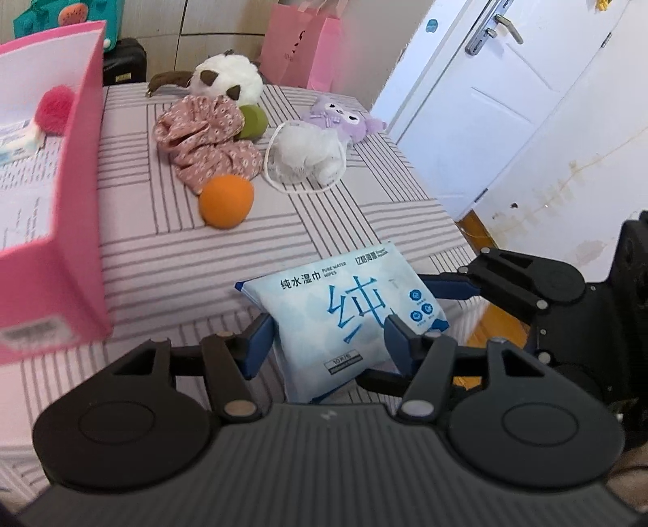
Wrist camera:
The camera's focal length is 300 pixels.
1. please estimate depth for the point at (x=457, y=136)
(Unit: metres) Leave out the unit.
0.898
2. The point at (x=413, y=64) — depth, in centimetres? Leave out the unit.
58.7
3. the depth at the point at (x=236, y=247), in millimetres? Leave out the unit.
230
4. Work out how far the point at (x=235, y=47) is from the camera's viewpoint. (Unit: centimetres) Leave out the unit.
92.6
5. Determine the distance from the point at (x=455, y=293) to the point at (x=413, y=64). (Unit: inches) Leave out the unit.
24.3
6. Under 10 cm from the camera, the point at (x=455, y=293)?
no
